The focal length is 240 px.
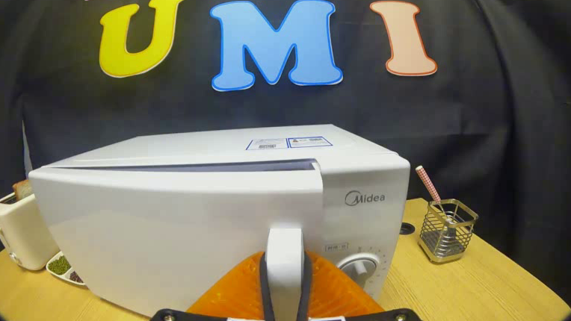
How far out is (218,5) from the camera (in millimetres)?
548

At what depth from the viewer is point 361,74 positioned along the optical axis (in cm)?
59.0

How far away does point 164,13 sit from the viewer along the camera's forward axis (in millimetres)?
541

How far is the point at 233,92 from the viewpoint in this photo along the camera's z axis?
602 millimetres

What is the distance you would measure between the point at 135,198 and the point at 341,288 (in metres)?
0.151

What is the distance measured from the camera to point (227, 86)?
597mm

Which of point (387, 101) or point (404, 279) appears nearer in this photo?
point (404, 279)

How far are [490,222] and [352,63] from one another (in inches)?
27.47

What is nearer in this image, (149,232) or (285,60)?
(149,232)

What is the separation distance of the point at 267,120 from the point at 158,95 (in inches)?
12.48

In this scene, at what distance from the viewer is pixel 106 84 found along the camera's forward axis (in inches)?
22.32

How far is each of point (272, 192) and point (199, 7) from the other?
0.708 metres

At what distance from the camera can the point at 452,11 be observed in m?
0.500

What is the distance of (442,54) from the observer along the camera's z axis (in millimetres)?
540

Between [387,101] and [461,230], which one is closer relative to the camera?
[461,230]

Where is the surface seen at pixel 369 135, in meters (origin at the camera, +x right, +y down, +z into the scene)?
(0.218, -0.074, 0.605)

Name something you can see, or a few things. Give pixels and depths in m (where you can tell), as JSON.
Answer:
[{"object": "white toaster", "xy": [19, 232]}, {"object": "wire holder", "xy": [448, 230]}, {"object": "white microwave", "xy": [220, 210], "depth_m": 0.150}, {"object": "wooden table", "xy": [474, 307]}, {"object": "round control knob", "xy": [360, 267]}, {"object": "white vertical door handle", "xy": [285, 255]}]

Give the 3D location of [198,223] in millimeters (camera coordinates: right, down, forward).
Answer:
(-59, 49, 154)
